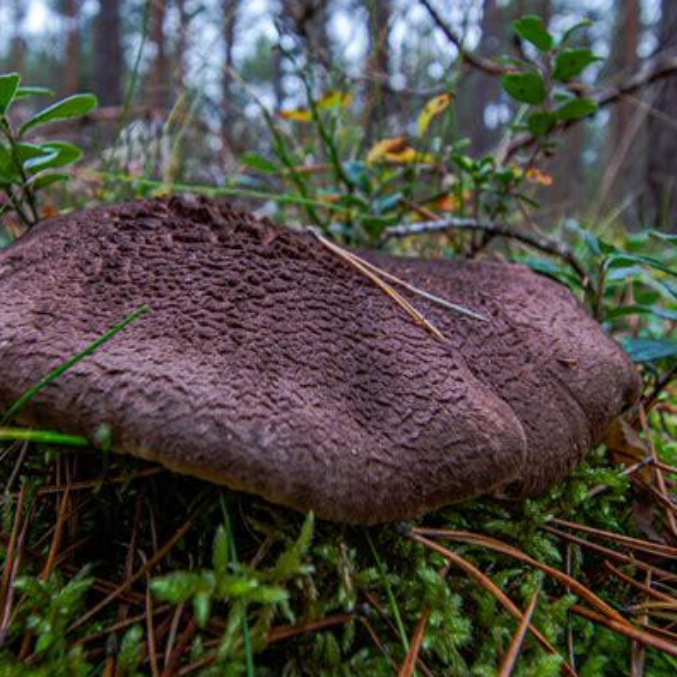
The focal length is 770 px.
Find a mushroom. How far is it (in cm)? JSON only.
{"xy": [286, 361], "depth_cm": 15.9}
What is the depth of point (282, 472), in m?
0.137
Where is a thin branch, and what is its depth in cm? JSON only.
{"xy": [496, 231], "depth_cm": 27.3}
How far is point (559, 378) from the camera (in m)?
0.187
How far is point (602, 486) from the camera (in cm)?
19.6
